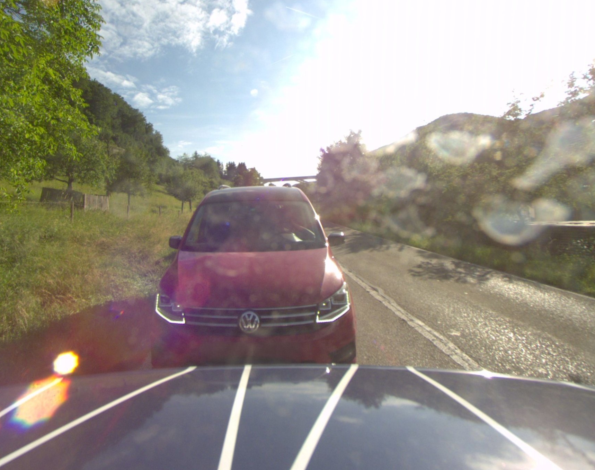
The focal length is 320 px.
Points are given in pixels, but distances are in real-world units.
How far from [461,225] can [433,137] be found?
12.4m

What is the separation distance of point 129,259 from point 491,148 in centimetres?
1918

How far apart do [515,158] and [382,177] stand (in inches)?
364

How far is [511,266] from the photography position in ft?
25.2

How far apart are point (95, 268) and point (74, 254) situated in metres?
1.84

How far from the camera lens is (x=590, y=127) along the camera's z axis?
311 inches

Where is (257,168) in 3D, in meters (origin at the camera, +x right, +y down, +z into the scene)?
(-9.08, -14.14, 65.83)

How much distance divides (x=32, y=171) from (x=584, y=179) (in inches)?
538

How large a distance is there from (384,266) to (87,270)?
6.72m

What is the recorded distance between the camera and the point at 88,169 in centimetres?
1495

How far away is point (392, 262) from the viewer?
29.3 ft

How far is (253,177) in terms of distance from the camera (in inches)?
2527

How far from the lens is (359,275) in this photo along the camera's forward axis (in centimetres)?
745

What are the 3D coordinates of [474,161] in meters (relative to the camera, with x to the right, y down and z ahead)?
(10.36, -4.50, 20.62)

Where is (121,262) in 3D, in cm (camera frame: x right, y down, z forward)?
(-456, 70, 759)

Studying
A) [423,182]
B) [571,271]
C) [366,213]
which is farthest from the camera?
[366,213]

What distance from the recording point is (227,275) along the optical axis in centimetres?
279

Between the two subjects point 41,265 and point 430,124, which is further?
point 430,124

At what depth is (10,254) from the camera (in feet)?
18.6

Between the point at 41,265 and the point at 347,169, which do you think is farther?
the point at 347,169

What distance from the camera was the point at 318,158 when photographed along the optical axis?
33.0 meters

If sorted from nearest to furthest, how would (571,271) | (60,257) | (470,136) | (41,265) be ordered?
1. (41,265)
2. (60,257)
3. (571,271)
4. (470,136)

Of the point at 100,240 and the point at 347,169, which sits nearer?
the point at 100,240
